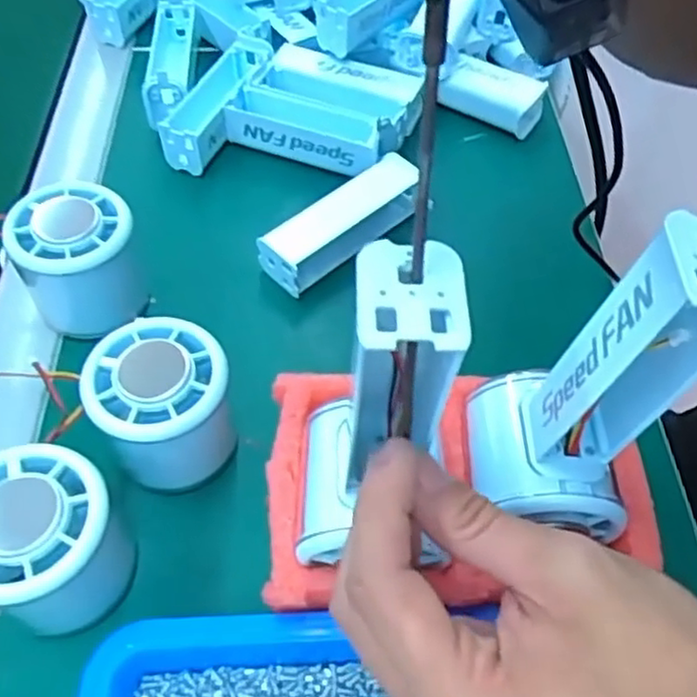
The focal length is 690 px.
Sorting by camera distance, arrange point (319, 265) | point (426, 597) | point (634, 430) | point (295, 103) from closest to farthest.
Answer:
1. point (426, 597)
2. point (634, 430)
3. point (319, 265)
4. point (295, 103)

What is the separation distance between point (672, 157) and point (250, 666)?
1.409ft

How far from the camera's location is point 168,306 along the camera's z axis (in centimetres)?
40.6

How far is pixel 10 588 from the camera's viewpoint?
0.224 m

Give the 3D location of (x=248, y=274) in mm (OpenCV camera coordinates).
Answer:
(-61, -45, 419)

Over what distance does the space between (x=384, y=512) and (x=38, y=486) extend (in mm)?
137

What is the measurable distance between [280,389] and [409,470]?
11.3 centimetres

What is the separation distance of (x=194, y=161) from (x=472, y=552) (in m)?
0.311

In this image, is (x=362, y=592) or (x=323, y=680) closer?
(x=362, y=592)

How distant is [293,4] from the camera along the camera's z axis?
1.613ft

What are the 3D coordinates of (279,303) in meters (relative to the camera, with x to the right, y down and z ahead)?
(-0.038, -0.025, 0.379)

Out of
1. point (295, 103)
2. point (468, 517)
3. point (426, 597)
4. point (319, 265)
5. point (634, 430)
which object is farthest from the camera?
point (295, 103)

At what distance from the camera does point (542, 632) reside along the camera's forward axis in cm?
17.0

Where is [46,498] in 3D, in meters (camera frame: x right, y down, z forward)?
(-0.106, 0.053, 0.240)

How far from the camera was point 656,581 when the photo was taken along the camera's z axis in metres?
0.179

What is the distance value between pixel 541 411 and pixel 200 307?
0.233 m

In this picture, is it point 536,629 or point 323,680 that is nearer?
point 536,629

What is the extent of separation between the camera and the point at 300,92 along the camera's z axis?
0.429m

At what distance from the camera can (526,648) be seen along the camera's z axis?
0.550 ft

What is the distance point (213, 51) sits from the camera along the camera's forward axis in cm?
50.9

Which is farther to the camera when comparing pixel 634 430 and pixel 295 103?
pixel 295 103

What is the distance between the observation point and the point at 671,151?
481 millimetres

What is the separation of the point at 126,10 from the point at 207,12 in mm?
62
